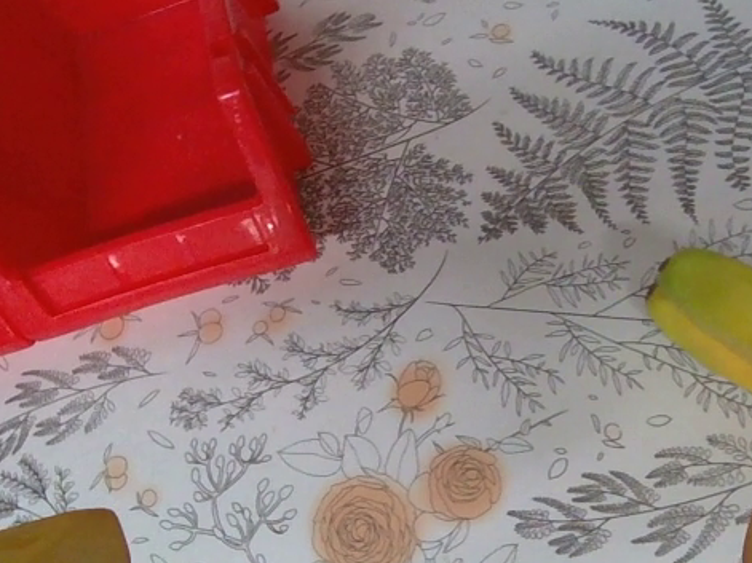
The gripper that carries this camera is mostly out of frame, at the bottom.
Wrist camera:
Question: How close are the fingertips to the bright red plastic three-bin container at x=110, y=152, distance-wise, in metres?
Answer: 0.274

